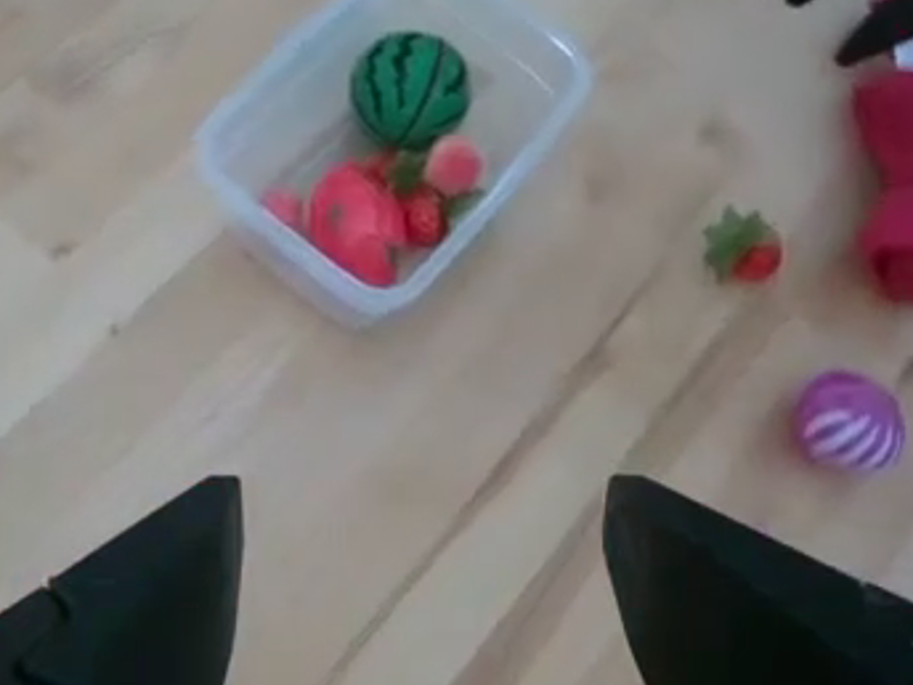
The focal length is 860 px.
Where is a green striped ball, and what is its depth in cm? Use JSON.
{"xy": [407, 88], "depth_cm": 41.9}
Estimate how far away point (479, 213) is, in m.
0.372
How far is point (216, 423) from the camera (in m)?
0.419
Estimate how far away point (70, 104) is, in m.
0.458
